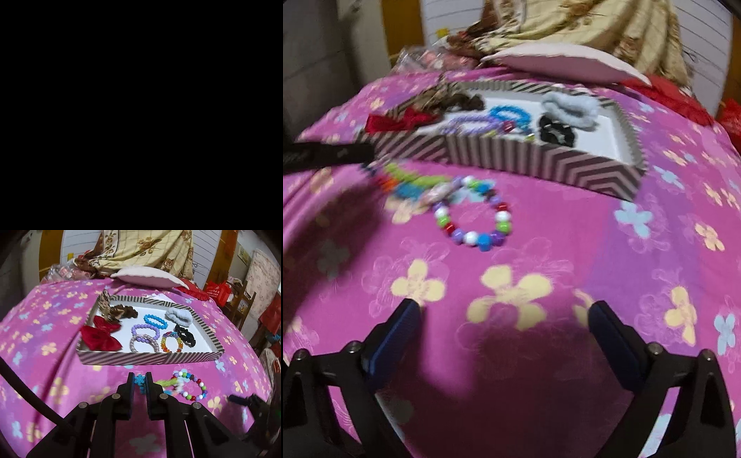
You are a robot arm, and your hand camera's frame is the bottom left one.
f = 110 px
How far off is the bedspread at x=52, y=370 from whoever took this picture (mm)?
131 mm
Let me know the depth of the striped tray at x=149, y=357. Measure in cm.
17.8 cm
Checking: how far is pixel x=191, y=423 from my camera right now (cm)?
5.5 cm
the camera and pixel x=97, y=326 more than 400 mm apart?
no
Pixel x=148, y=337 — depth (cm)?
22.3 cm
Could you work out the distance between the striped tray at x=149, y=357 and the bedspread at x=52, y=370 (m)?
0.168 m
